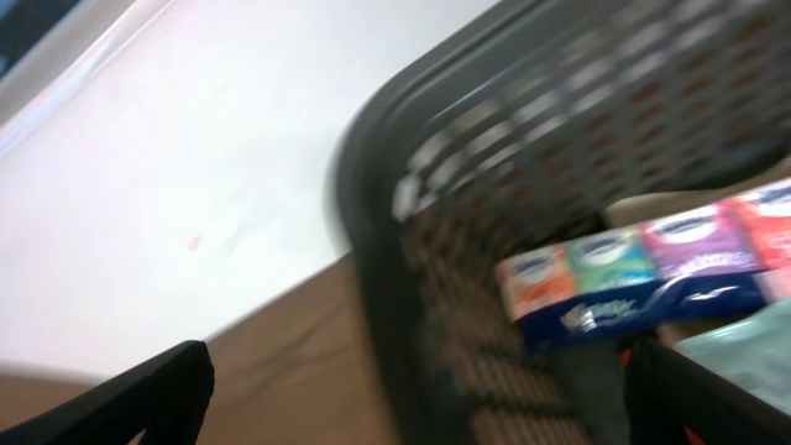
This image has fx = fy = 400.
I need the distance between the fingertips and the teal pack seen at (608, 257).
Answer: 24.5 cm
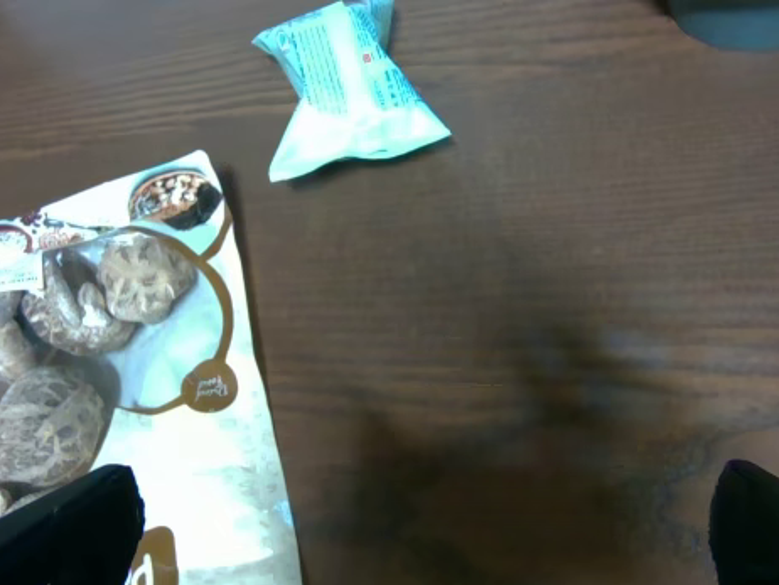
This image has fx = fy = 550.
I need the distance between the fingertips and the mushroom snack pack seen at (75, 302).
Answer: 19.2 cm
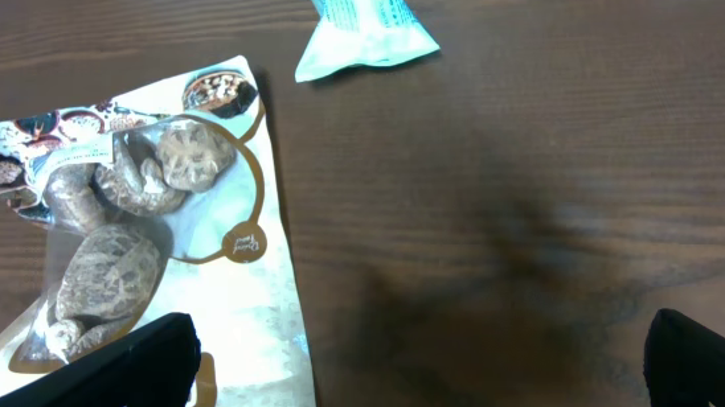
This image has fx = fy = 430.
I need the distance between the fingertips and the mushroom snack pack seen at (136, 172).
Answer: 19.3 cm
